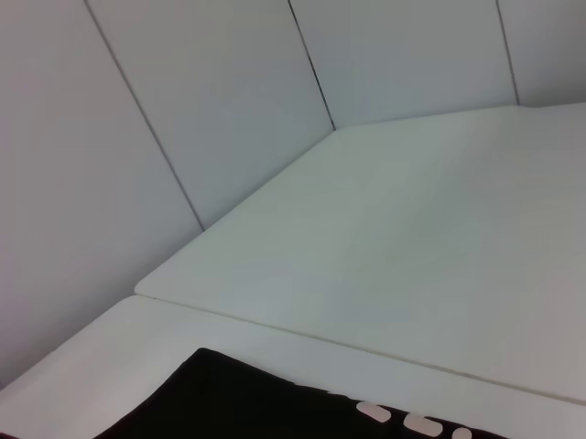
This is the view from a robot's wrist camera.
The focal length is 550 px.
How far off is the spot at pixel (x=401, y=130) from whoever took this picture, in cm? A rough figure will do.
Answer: around 106 centimeters
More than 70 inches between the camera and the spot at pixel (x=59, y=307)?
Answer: no
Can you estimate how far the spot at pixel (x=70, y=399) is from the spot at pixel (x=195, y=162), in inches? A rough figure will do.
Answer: around 18 inches
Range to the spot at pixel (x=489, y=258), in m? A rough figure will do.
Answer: around 0.60 meters
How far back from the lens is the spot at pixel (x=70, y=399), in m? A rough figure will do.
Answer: around 0.67 meters
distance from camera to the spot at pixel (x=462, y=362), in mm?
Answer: around 482 millimeters
